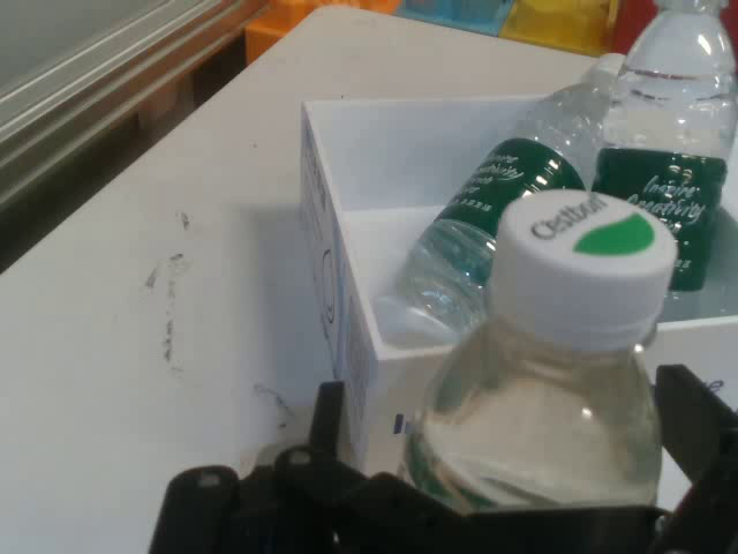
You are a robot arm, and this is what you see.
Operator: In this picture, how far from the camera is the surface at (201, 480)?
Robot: 12.2 cm.
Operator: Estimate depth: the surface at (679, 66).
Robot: 32.5 cm.
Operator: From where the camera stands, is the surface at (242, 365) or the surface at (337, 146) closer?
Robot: The surface at (242, 365).
